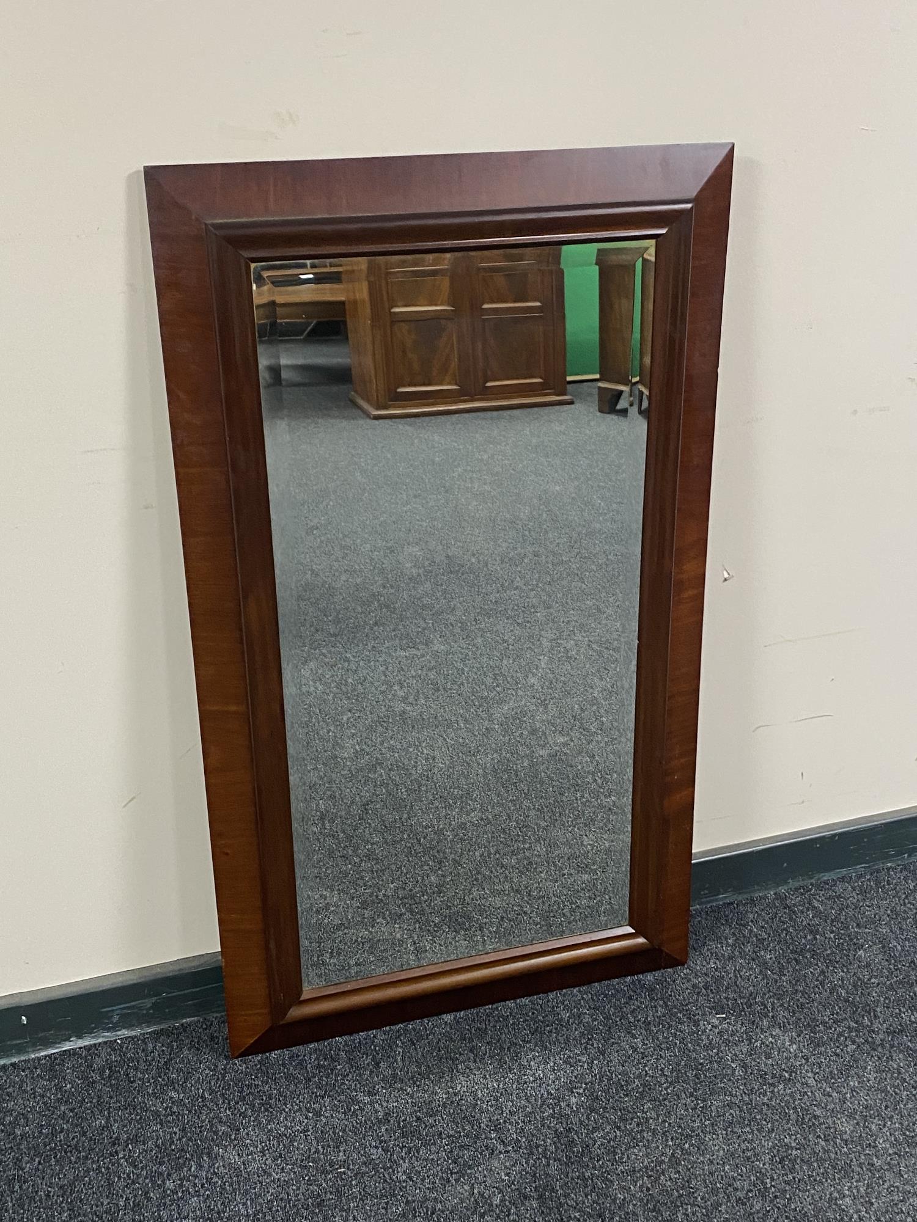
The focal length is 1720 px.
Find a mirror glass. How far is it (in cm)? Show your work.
Pixel: (453, 590)
Edges: (447, 957), (460, 254)
Apparent span = √((460 - 447)² + (957 - 254)²) = 703 px
Real span ≈ 86.7 cm
Depth = focal length × real span / apparent span = 1720 × 86.7 / 703 = 212.1 cm
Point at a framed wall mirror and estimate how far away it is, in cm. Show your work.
Pixel: (440, 566)
Edges: (434, 1012), (452, 156)
Apparent span = √((452 - 434)² + (1012 - 156)²) = 856 px
Real span ≈ 104.2 cm
Depth = focal length × real span / apparent span = 1720 × 104.2 / 856 = 209.4 cm
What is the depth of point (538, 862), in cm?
227.2
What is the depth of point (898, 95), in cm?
208.3
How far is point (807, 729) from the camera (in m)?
2.419
